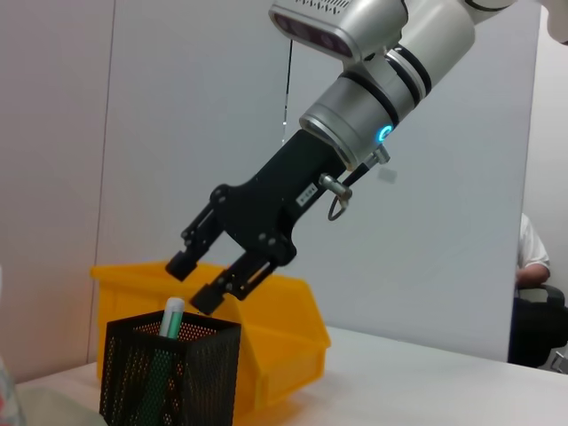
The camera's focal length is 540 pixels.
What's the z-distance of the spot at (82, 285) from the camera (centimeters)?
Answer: 63.3 cm from the camera.
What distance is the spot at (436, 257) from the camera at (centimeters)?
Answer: About 86.3 cm from the camera.
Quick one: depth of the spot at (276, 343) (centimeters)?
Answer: I'd say 59.3 cm.
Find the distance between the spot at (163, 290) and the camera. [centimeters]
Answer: Roughly 51.3 cm.
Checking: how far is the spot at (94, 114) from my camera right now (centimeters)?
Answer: The camera is 62.9 cm from the spot at (94, 114).
